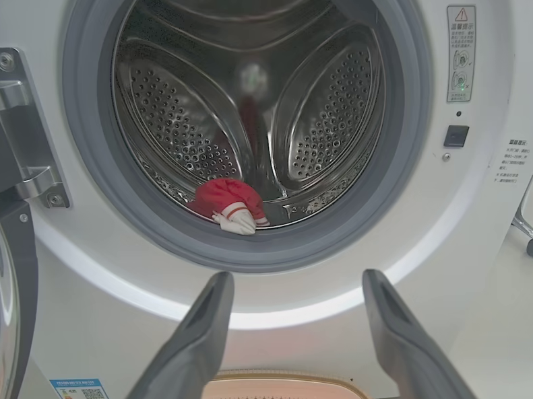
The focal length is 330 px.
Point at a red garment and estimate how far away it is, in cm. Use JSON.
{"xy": [228, 196], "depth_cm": 40.4}
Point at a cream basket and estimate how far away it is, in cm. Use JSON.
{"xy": [323, 394], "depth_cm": 43.6}
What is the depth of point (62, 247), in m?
0.347
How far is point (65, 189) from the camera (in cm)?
32.0
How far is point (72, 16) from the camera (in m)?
0.247
